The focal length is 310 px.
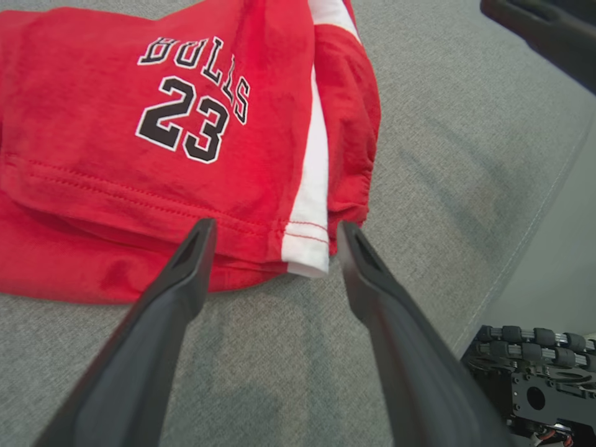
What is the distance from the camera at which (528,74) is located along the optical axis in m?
0.281

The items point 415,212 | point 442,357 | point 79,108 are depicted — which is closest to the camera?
point 442,357

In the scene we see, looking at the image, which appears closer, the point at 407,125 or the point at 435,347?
the point at 435,347

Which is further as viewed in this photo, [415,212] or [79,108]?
[415,212]

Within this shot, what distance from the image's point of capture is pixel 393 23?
260 mm

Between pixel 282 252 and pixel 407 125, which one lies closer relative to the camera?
pixel 282 252

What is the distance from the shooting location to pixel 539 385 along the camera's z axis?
0.353 meters

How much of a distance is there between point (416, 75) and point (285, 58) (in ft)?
0.462

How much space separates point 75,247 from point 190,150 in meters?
0.063

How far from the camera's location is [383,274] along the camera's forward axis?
0.284 ft

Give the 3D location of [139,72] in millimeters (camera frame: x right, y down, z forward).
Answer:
(-64, -62, 115)

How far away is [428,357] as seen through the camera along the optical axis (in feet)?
0.219

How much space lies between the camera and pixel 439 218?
0.187m

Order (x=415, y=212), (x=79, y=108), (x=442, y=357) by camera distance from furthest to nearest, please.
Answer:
(x=415, y=212), (x=79, y=108), (x=442, y=357)

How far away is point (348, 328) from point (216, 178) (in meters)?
0.092

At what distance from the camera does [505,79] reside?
0.266 metres

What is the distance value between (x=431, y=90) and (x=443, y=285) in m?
0.145

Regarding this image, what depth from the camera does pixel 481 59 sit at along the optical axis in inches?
10.57

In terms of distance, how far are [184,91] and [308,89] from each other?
5.4cm

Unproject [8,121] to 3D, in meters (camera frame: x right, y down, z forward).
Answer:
(-0.110, -0.038, 0.100)

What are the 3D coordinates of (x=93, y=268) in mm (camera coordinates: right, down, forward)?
(-82, 18, 114)

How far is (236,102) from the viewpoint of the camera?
0.135 metres

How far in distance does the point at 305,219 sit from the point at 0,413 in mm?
141
